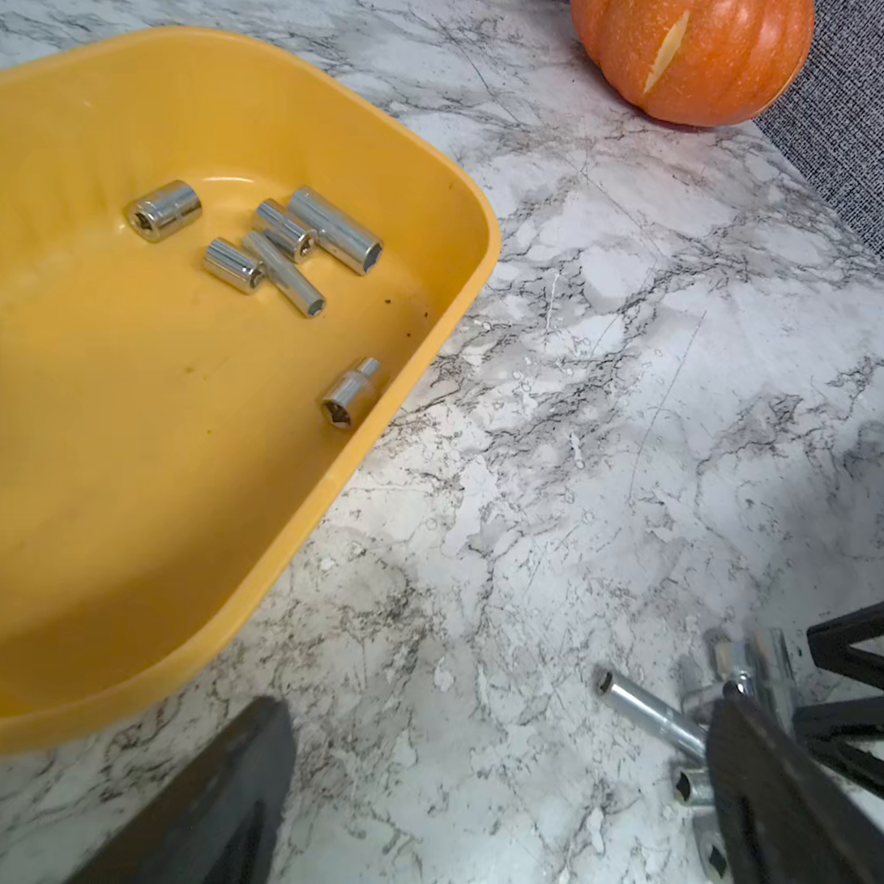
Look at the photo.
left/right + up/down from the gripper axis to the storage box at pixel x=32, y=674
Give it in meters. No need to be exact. left by 0.12 m, down by 0.04 m
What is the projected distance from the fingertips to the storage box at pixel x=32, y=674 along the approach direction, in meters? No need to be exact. 0.04 m
